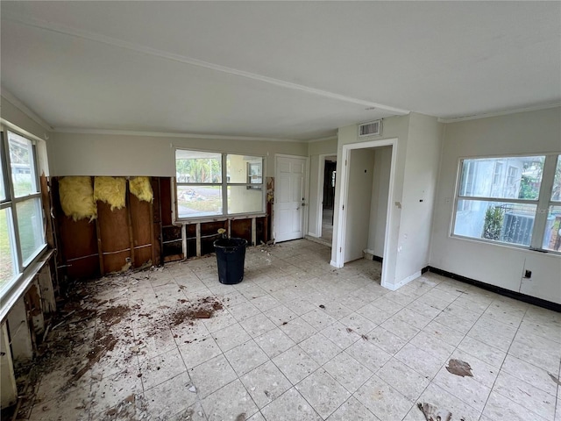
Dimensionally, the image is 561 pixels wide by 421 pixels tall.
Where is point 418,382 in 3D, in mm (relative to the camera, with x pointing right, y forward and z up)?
(1134, 1921, -1415)

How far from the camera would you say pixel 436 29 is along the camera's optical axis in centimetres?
129

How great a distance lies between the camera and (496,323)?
272 centimetres

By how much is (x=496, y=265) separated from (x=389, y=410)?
2933mm

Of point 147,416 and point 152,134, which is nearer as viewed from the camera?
point 147,416

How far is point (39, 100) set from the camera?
2.31 metres

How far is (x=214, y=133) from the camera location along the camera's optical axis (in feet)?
14.7

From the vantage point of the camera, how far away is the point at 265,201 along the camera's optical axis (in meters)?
5.52

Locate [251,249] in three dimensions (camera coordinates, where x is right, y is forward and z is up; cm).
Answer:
(-66, 523, -87)

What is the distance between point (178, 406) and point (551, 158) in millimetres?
4728

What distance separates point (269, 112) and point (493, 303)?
3888mm

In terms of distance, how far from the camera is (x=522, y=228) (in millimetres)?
3162

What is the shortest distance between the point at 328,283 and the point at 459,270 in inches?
84.2

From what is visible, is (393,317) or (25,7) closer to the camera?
(25,7)

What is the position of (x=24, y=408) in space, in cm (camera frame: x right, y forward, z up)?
(-183, 167, -141)

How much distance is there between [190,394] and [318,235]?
14.9 ft

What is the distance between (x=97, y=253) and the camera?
147 inches

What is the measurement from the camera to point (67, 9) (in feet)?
3.61

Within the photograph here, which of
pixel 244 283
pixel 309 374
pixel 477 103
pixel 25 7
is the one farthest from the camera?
pixel 244 283

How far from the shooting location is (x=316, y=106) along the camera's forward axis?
2736mm

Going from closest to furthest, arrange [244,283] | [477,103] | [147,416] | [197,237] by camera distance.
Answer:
[147,416], [477,103], [244,283], [197,237]

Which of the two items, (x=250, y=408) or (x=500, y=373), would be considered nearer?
(x=250, y=408)

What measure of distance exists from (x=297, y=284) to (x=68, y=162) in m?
4.02
